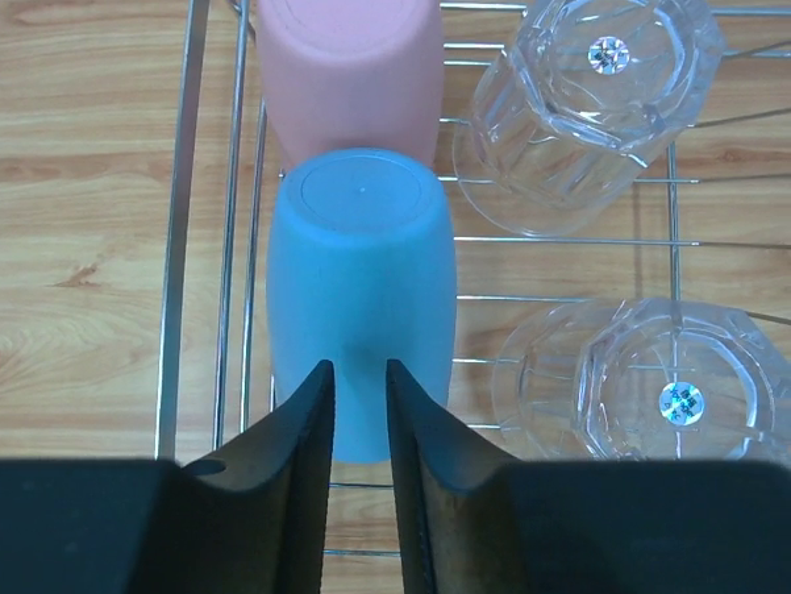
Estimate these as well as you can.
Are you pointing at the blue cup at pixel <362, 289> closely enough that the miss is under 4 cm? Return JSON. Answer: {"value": true}
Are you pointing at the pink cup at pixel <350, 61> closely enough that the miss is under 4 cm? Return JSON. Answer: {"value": false}
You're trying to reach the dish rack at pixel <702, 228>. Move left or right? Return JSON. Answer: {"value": "right"}
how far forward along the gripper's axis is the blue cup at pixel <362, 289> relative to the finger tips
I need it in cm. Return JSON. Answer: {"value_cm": 1.9}
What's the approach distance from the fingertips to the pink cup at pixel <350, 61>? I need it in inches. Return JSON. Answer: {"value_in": 2.6}
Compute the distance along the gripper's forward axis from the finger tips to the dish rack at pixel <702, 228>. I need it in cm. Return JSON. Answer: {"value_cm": 12.9}
